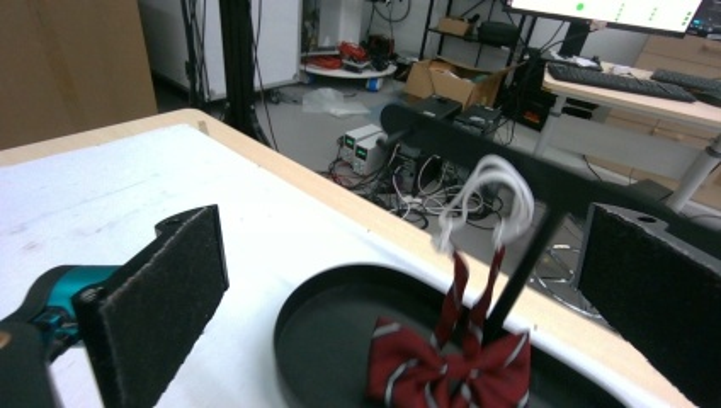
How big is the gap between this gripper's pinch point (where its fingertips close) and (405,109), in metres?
0.142

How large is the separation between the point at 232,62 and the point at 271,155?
881 mm

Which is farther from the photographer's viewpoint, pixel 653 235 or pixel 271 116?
pixel 271 116

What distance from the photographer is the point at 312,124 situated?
7.538 feet

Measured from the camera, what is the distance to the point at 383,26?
3.379m

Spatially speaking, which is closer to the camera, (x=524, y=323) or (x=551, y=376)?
(x=551, y=376)

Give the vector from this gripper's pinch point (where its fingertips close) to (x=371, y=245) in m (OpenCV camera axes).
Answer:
(0.004, 0.041, 0.307)

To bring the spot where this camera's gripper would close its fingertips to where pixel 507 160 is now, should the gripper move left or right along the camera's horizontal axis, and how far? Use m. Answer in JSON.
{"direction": "right", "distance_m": 0.075}

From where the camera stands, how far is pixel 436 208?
66.76 inches

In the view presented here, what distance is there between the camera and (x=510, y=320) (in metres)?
0.359

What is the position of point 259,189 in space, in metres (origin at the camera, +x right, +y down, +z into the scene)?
(-0.132, -0.018, 0.485)

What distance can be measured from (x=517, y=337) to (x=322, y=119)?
2226 millimetres

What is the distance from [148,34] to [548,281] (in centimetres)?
238.2

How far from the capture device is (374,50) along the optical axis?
3.184 m

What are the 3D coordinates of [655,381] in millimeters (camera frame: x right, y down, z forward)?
(258, 156, 321)

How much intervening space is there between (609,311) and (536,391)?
262 mm

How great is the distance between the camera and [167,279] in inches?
2.60

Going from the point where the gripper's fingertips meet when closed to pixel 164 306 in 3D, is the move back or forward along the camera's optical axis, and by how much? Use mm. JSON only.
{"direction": "back", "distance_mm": 48}

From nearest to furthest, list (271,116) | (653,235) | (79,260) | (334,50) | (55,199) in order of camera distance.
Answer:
1. (653,235)
2. (79,260)
3. (55,199)
4. (271,116)
5. (334,50)

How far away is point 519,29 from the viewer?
249.2cm

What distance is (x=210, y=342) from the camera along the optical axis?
0.298 m

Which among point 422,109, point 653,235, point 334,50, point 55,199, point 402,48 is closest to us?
point 653,235

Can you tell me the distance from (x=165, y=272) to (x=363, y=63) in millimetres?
3084

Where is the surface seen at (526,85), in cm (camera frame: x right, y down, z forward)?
(114.2, -80.9, 252.9)

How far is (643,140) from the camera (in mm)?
1518

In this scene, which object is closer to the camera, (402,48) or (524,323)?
(524,323)

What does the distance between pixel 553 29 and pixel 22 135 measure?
3.118 metres
